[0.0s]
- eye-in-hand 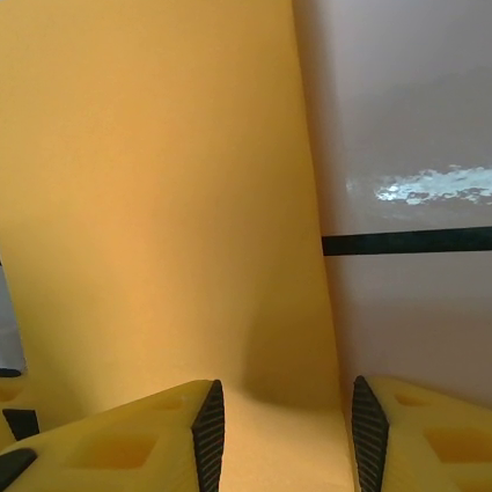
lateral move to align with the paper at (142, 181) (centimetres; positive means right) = -3
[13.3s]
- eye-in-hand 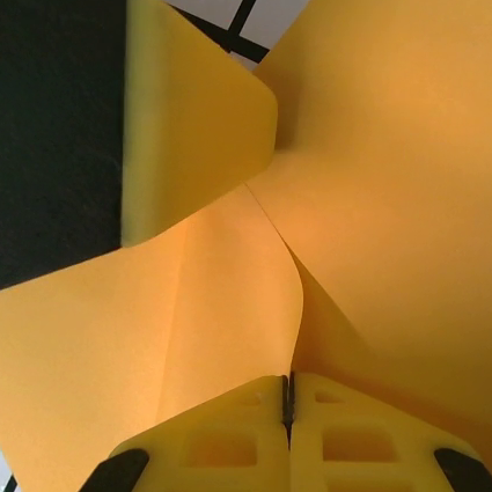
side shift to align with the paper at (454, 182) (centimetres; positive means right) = 3
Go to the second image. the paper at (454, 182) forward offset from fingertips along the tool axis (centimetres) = 1
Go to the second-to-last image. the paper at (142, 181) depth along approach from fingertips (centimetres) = 3
